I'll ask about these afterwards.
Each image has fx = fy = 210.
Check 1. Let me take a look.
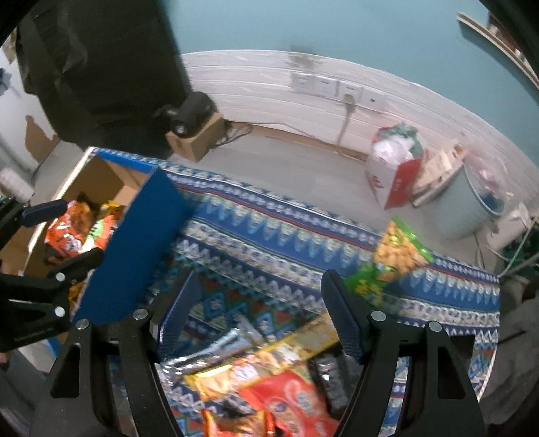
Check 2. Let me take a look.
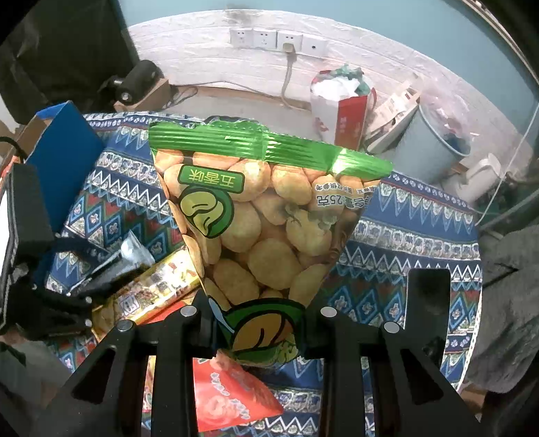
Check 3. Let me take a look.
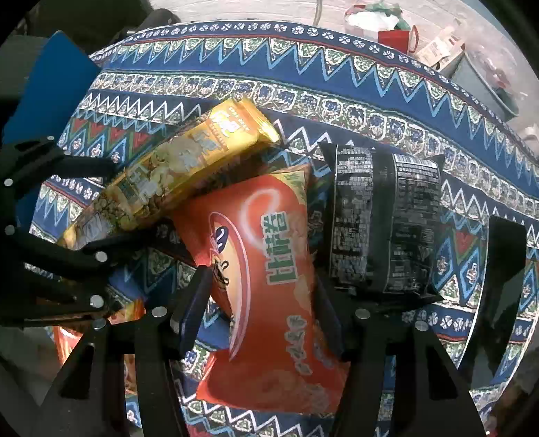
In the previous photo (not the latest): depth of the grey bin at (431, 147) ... 0.483 metres.
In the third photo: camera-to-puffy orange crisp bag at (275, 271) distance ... 0.095 metres.
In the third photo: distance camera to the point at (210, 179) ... 0.126 metres.
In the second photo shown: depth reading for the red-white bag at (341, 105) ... 0.499 metres.
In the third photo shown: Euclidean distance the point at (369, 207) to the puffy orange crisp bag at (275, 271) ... 0.062 metres.
